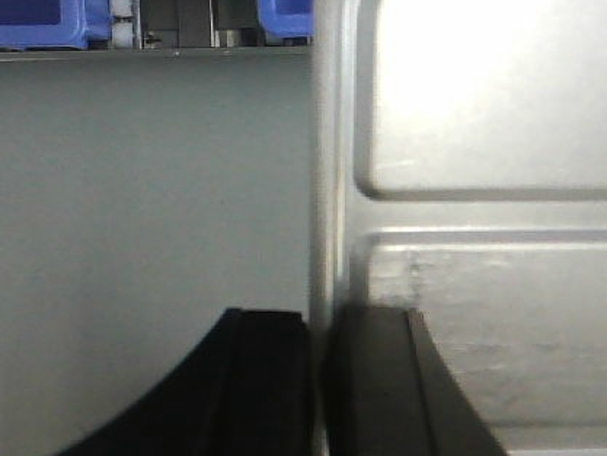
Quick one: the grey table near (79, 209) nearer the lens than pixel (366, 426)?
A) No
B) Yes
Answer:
A) No
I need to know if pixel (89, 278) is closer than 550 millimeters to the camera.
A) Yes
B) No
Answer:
B) No
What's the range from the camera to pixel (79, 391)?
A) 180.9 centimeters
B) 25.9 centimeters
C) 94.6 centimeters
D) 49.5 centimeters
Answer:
C) 94.6 centimeters
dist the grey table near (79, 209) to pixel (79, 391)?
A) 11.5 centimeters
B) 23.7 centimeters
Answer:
B) 23.7 centimeters
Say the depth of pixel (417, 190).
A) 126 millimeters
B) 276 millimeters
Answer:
A) 126 millimeters
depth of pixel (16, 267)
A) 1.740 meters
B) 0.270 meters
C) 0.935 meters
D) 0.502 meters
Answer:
C) 0.935 meters
